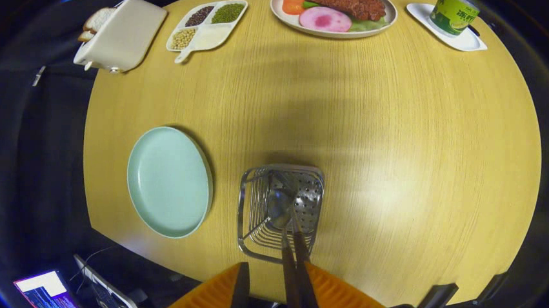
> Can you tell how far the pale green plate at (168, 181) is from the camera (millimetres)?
332 millimetres
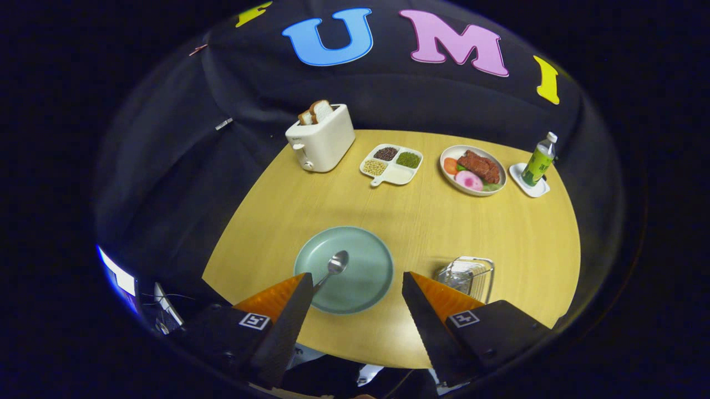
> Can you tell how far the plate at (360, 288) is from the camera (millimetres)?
308 millimetres
